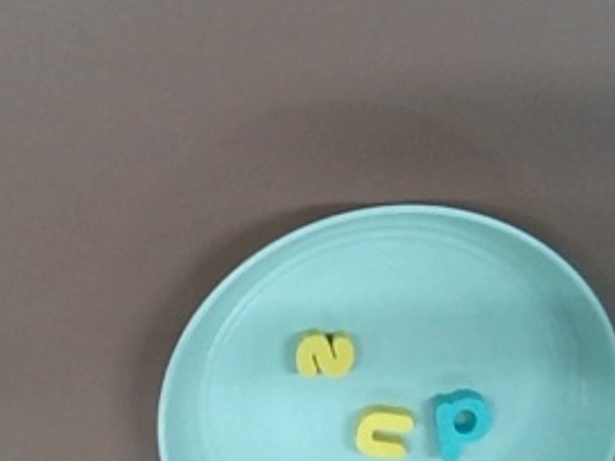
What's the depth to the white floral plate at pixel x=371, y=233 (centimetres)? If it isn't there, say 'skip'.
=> skip
